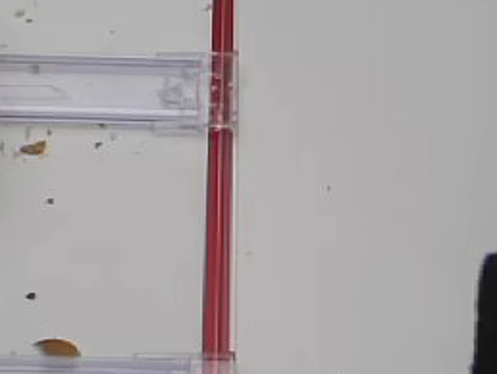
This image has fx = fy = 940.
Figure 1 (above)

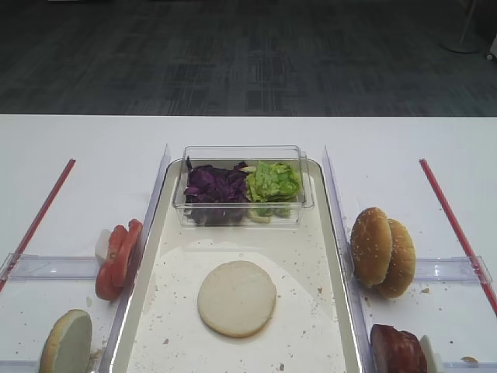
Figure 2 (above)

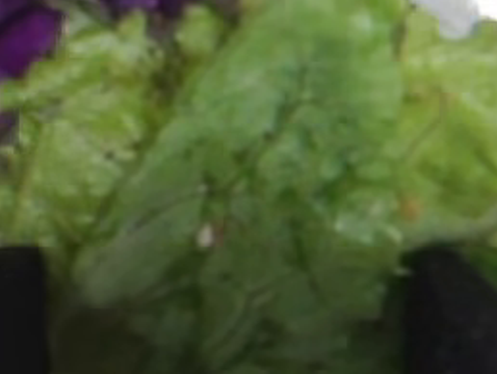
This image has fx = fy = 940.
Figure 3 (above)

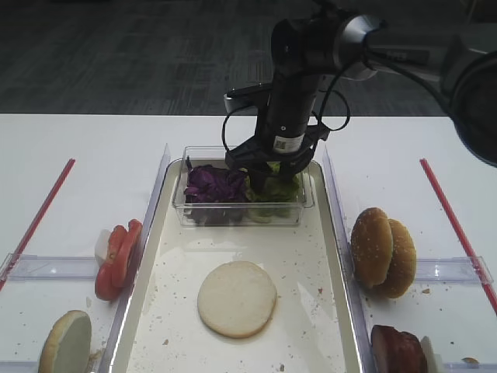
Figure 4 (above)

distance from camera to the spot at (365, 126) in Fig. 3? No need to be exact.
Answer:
Roughly 110 mm
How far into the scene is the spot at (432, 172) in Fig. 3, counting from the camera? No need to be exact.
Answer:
Roughly 114 mm
